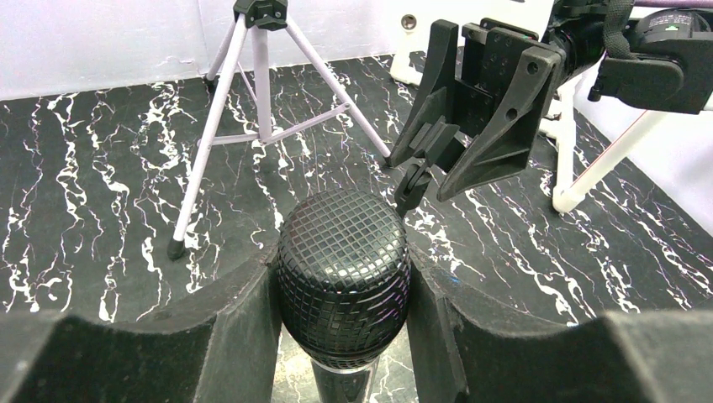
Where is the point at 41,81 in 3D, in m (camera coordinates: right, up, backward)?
(-0.516, 0.206, -0.600)

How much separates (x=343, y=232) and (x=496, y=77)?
23.2 cm

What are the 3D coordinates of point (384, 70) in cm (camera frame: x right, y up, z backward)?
(7.6, 29.4, -79.4)

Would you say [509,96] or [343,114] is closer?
[509,96]

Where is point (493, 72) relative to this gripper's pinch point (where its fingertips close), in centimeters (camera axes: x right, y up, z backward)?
(11.4, 12.1, -13.3)

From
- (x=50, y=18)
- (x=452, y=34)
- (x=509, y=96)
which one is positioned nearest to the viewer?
(x=509, y=96)

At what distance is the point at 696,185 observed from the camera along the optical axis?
0.673 m

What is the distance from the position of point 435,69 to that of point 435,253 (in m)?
0.313

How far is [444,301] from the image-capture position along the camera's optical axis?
3.42 inches

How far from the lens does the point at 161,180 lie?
21.55 inches

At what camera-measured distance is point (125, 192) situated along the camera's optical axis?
0.527m

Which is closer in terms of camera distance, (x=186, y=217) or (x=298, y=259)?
(x=298, y=259)

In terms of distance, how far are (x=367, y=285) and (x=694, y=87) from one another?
31.7 centimetres

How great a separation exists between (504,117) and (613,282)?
0.466 m

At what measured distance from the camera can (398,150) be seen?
12.52 inches

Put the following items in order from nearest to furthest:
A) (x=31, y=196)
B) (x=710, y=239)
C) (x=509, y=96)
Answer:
1. (x=509, y=96)
2. (x=31, y=196)
3. (x=710, y=239)

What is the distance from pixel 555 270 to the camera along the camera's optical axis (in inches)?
21.96

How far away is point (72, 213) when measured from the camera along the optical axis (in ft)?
1.627

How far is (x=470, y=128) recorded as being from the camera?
0.328 m

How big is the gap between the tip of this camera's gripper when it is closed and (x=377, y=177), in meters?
0.470

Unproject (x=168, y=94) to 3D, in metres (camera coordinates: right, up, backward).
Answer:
(-0.330, 0.201, -0.656)

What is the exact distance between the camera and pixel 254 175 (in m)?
0.579

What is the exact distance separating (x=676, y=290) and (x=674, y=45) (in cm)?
49.4

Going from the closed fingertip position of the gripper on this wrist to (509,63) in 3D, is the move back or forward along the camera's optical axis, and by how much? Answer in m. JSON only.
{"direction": "forward", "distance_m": 0.118}

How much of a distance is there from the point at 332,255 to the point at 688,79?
0.312m

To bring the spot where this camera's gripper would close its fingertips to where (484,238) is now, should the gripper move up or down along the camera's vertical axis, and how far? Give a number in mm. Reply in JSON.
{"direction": "down", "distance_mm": 36}

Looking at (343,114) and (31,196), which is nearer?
(31,196)
